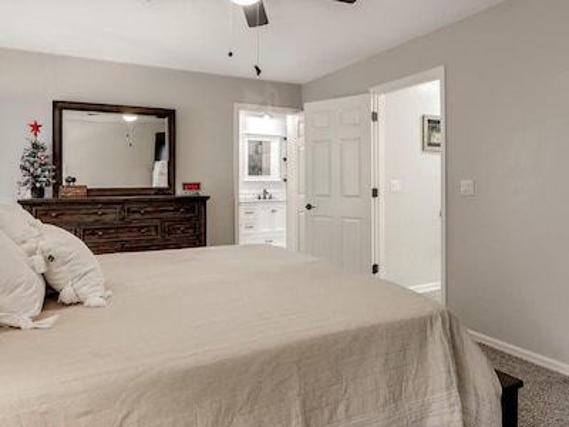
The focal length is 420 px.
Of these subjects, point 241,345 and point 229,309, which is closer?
point 241,345

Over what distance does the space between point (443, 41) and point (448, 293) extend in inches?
81.0

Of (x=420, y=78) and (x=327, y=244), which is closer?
(x=420, y=78)

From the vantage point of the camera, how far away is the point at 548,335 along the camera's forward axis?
268 centimetres

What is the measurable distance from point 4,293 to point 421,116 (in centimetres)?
404

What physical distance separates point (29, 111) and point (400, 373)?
4106 mm

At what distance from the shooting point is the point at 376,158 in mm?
4060

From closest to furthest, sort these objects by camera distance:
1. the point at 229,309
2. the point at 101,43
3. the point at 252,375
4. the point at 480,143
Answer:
the point at 252,375, the point at 229,309, the point at 480,143, the point at 101,43

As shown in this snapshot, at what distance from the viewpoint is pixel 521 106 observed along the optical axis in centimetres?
274

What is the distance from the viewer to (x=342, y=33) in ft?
11.3

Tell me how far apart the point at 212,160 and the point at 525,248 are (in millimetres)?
3288

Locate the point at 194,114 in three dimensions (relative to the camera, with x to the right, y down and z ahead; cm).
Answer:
(-102, -114, 468)

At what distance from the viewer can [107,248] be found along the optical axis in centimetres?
391

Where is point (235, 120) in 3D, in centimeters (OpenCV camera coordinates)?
(-58, -112, 489)

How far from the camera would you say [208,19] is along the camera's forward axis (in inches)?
123

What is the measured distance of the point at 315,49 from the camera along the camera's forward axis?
12.6ft

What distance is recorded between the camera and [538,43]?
2594mm

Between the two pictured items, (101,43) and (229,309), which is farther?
(101,43)

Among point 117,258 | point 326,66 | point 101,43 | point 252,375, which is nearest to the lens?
point 252,375

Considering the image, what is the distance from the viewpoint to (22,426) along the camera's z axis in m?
0.97

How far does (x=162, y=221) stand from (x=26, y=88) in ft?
5.92

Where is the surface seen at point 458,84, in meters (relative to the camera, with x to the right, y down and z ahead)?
(1.38, -1.02, 3.16)

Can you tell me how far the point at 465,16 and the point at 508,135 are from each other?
3.26ft
